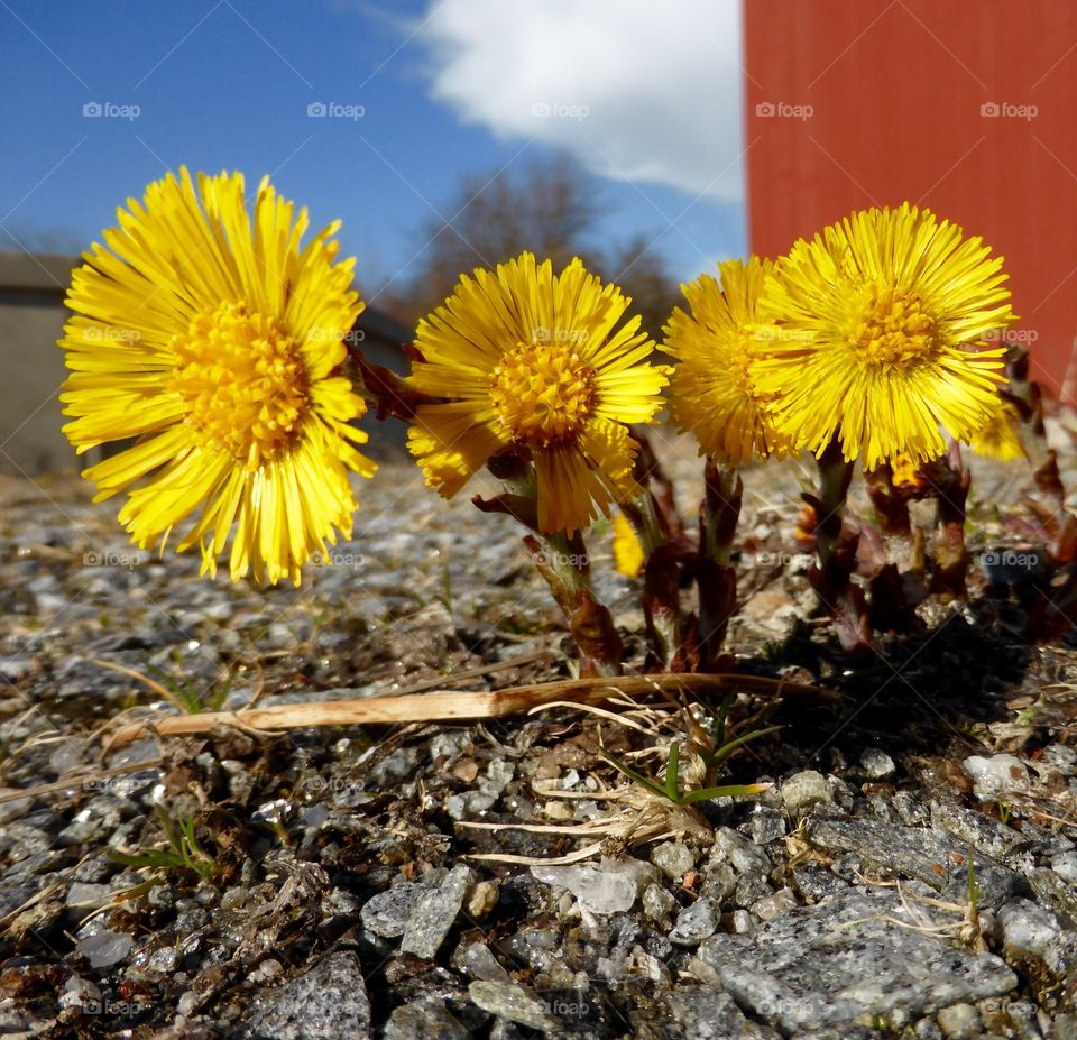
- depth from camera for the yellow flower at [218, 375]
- approx. 4.4 inches
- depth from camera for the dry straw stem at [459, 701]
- approx. 5.4 inches
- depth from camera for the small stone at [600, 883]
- approx. 4.8 inches
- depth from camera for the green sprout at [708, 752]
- approx. 5.0 inches
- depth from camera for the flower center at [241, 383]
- approx. 4.4 inches
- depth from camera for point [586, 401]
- approx. 4.6 inches
